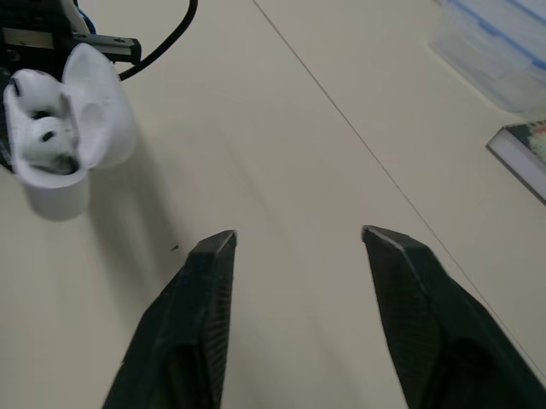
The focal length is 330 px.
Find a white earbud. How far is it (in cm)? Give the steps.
Location: (49, 144)
Endpoints: (50, 117), (50, 172)
Size in pixels = 172 - 117 = 55 px
Actual size ≈ 1.8 cm
Distance = focal length * actual size / size in pixels = 330 * 1.8 / 55 = 10.8 cm
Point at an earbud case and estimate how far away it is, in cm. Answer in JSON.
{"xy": [101, 119], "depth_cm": 10.4}
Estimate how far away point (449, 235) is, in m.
0.31
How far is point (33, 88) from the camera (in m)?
0.11
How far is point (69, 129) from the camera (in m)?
0.11
